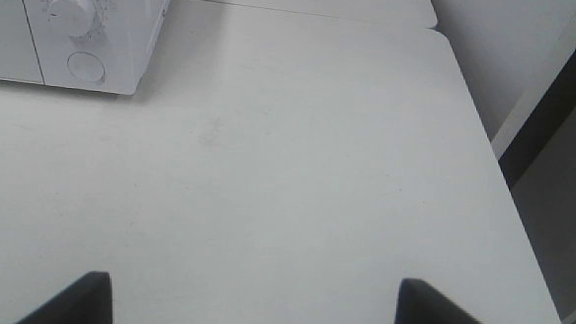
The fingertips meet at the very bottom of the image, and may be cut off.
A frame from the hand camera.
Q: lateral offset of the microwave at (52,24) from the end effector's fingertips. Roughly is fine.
Left by 17 cm
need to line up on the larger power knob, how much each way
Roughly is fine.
Left by 15 cm and up by 6 cm
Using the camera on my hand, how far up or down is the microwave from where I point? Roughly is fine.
Up by 5 cm
